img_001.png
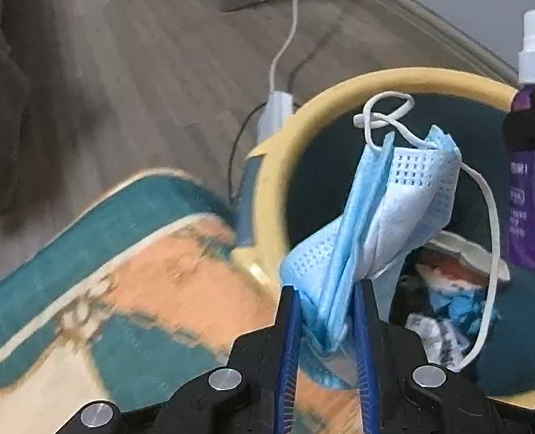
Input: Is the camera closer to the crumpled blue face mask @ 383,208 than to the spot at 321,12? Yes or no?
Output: Yes.
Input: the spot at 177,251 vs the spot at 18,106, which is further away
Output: The spot at 18,106.
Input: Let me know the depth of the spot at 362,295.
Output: Approximately 0.112 meters.
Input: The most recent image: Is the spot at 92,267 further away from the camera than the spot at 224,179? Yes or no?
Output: No.
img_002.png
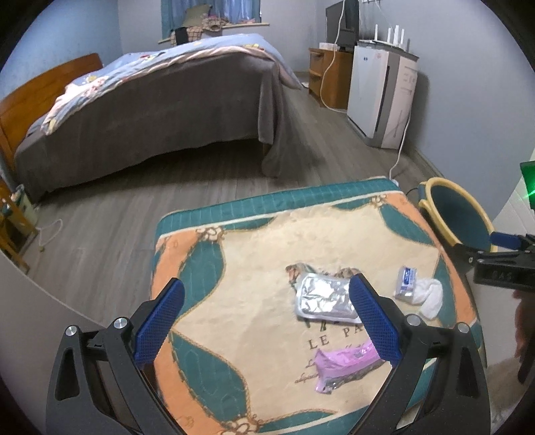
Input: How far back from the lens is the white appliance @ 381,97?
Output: Approximately 0.788 meters.
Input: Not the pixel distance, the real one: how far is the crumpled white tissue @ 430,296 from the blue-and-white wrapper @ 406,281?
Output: Approximately 0.050 meters.
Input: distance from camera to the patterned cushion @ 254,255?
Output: Approximately 0.316 meters.
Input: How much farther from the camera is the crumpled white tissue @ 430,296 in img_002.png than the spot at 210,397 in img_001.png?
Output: 0.153 meters.
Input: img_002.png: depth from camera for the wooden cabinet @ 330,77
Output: Approximately 1.235 meters.
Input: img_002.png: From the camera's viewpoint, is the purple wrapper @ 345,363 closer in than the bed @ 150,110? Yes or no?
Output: Yes.
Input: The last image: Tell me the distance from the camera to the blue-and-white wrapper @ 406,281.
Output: Approximately 0.254 meters.
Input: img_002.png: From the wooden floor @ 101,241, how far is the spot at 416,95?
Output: Approximately 1.687 meters.
